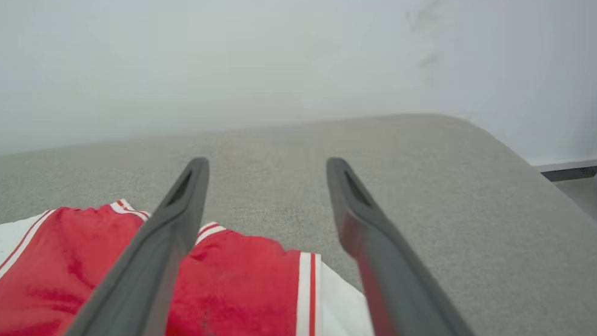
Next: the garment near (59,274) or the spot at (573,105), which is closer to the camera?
the garment near (59,274)
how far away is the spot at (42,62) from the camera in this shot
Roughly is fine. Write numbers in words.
fifty-one centimetres
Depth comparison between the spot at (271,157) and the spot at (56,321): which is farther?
the spot at (271,157)
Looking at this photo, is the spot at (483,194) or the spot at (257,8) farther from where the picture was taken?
the spot at (257,8)
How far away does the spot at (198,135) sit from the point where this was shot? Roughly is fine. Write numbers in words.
forty-five centimetres
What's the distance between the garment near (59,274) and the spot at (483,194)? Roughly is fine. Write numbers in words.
forty centimetres
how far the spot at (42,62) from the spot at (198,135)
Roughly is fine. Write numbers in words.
thirty-nine centimetres
